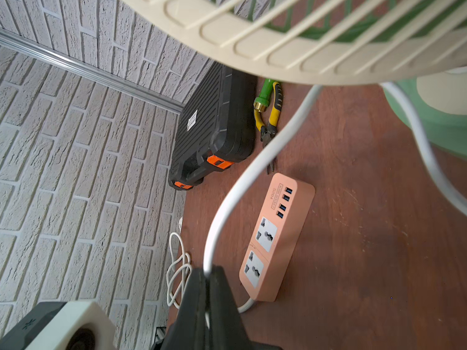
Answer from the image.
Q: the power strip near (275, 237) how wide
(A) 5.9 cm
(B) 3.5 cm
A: (A) 5.9 cm
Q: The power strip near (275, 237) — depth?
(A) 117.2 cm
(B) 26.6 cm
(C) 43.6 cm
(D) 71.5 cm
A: (B) 26.6 cm
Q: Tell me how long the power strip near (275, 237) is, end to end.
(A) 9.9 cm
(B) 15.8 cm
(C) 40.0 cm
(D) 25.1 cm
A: (B) 15.8 cm
